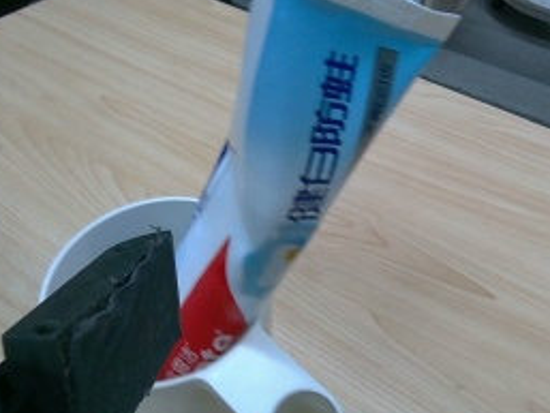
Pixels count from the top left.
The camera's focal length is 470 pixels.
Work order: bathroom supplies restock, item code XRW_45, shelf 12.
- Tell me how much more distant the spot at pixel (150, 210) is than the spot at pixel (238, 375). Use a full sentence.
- The front-to-back separation from the spot at pixel (238, 375) back to the spot at pixel (150, 210) is 1.9 inches.
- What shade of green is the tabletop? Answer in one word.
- Beige
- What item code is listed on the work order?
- Item code XRW_45
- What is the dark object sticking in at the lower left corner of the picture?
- It is a black finger of the gripper.
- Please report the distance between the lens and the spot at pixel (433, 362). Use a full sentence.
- The camera sees the spot at pixel (433, 362) at a depth of 9.4 inches.
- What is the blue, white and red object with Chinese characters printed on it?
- It is a tube of toothpaste.
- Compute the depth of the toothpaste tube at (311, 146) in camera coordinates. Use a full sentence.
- The toothpaste tube at (311, 146) appears at a camera distance of 4.3 inches.
